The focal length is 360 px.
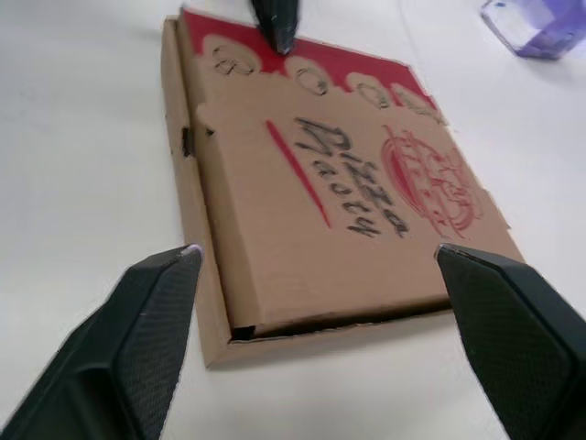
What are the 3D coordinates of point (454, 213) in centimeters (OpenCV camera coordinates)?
(9.1, -0.5, 20.2)

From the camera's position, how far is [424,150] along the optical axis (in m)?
0.223

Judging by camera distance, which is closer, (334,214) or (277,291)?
(277,291)

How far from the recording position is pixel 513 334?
68mm

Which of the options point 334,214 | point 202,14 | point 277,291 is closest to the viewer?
point 277,291

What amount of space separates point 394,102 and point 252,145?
12.3 cm

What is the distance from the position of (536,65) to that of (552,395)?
0.512 meters

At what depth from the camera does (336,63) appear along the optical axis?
230 millimetres

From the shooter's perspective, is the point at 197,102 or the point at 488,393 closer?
the point at 488,393

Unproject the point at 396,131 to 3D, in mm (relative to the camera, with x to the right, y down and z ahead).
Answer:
(64, -55, 220)

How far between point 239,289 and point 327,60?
166mm

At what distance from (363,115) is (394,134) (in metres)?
0.023

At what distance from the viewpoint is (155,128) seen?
0.222m

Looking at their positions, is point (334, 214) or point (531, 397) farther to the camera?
point (334, 214)

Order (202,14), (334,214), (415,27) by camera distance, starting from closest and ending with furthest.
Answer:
(334,214) < (202,14) < (415,27)

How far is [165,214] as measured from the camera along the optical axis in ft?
0.632

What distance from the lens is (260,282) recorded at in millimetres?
125

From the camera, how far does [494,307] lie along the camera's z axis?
0.243 feet

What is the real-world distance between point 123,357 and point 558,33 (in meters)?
0.638

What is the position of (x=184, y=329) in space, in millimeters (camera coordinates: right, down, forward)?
(-26, 26, 85)

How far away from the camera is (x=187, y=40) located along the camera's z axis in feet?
0.630

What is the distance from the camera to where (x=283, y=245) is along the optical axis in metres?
0.138

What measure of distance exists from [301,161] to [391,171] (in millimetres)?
56
